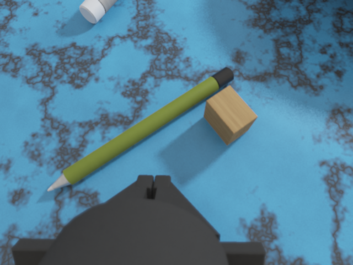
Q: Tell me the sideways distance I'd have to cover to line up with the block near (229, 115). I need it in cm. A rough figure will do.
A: right 4 cm
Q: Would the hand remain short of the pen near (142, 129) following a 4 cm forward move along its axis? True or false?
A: false
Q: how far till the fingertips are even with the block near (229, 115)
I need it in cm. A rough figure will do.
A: approximately 1 cm
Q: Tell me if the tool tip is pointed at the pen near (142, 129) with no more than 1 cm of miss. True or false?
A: false
